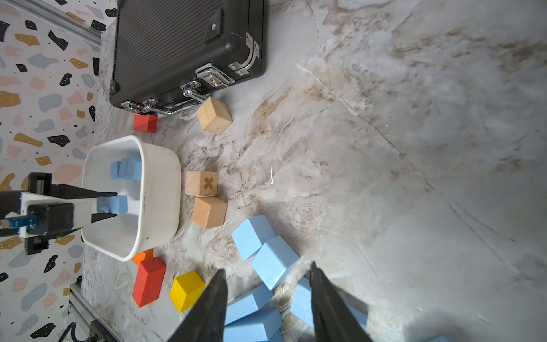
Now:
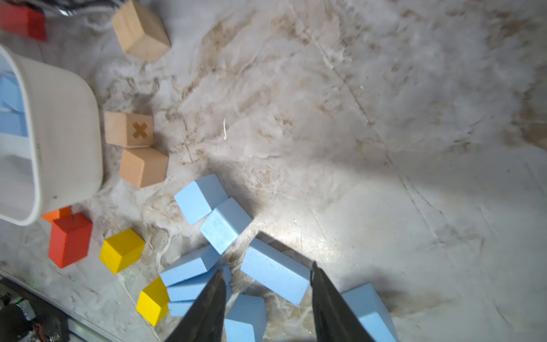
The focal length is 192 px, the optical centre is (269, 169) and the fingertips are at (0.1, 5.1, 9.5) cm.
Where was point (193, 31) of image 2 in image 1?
[247, 109]
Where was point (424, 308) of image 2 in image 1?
out of view
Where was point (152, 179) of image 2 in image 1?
[214, 223]
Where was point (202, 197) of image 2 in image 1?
[253, 232]
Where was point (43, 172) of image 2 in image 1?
[144, 218]
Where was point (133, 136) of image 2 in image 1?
[203, 187]
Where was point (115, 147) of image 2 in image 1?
[189, 199]
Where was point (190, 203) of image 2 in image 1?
[244, 239]
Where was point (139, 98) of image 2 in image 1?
[209, 160]
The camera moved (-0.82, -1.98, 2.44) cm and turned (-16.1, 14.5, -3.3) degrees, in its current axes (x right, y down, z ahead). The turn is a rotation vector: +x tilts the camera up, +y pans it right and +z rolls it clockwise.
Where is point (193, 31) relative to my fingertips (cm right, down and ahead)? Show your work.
Match in image 1: (247, 109)
Lens distortion: small
Corrected for the turn = (247, 109) rotated by (16.1, -14.5, 3.3) degrees = (193, 32)
Parallax in y = 32 - 31 = 1 px, too small to triangulate
Depth by eye: about 17.8 cm
Right of the camera: about -7.1 cm
Down from the camera: about -11.9 cm
Offset = (right, down, depth) - fingertips = (-7.1, -11.9, 17.8) - (0.1, 5.1, 9.5) = (-7.2, -17.0, 8.3) cm
Between the fingers? no
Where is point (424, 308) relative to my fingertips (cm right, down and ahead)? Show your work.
Match in image 1: out of view, so can't triangulate
Depth by eye: about 15.2 cm
Right of the camera: about 12.4 cm
Down from the camera: about 10.3 cm
Offset = (right, down, depth) - fingertips = (12.4, 10.3, 15.2) - (0.1, 5.1, 9.5) = (12.3, 5.2, 5.7) cm
Between the fingers? no
